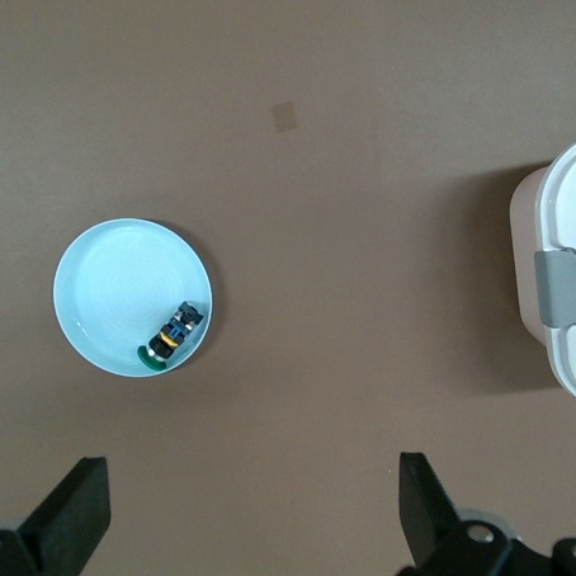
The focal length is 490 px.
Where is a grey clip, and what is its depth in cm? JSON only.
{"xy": [562, 289], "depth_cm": 40.1}
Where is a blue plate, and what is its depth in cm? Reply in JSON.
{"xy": [113, 289], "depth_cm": 57.8}
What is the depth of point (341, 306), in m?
0.566
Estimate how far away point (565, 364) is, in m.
0.418
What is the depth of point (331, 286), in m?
0.564
